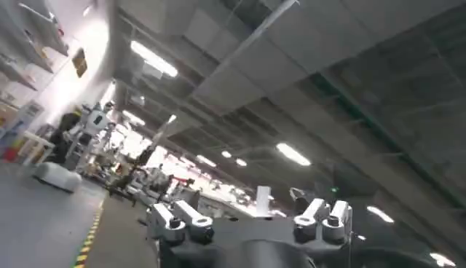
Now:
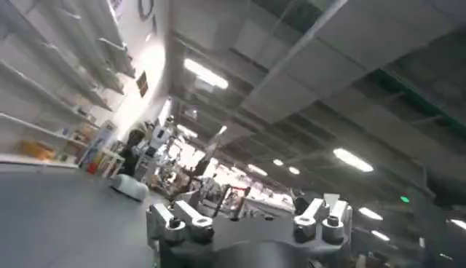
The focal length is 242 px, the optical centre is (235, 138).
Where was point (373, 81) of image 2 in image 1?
[313, 83]
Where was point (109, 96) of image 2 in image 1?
[33, 73]
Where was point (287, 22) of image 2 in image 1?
[239, 17]
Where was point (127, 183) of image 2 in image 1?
[54, 172]
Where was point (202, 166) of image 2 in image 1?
[146, 155]
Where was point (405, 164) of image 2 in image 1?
[337, 160]
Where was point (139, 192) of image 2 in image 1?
[69, 182]
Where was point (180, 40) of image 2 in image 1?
[127, 20]
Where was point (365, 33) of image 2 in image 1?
[307, 38]
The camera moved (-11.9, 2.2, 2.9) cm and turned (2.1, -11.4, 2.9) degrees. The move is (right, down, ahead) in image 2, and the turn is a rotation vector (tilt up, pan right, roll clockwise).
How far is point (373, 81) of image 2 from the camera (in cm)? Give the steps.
Match in image 1: (313, 83)
Lens distortion: small
Corrected for the turn = (313, 83) rotated by (-2.1, 11.4, -2.9) degrees = (367, 82)
Shift in x = 367 − 373 = -6 px, too small to triangulate
Depth by eye ≈ 447.5 cm
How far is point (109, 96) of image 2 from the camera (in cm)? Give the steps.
Match in image 1: (33, 73)
Lens distortion: small
Corrected for the turn = (33, 73) rotated by (-2.1, 11.4, -2.9) degrees = (103, 98)
Shift in x = 103 − 109 = -6 px, too small to triangulate
Depth by eye ≈ 389.8 cm
